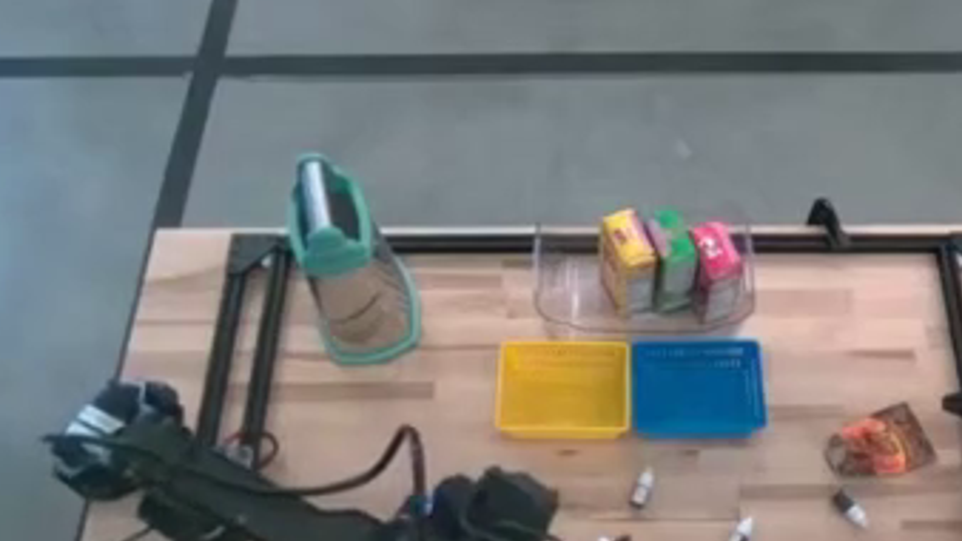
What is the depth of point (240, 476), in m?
0.606
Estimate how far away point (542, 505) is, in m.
0.659
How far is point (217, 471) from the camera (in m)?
0.606
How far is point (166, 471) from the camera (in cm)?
60.4
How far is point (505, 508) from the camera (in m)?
0.668
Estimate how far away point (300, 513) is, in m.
0.598
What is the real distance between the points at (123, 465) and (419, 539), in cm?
20.4
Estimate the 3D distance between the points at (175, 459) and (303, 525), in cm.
10.0
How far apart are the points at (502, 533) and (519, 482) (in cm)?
4.0
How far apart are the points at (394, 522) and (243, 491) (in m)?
0.103
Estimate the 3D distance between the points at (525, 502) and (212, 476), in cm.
21.3
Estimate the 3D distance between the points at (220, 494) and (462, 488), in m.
0.169
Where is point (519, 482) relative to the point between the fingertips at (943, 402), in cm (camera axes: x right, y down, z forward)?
-35.8, 5.4, -11.8
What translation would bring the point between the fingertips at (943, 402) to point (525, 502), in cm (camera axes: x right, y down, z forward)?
-35.4, 6.8, -12.8
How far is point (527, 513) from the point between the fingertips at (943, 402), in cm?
38.2
